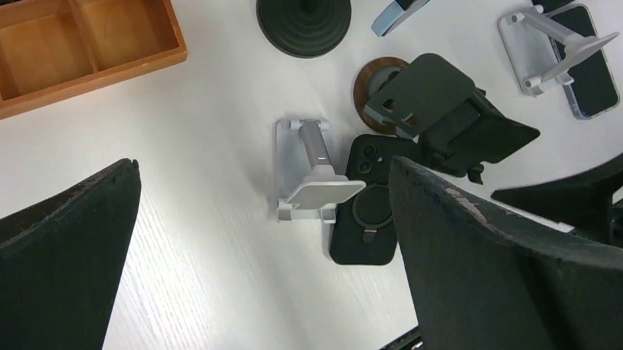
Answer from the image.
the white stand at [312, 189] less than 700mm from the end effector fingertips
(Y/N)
Y
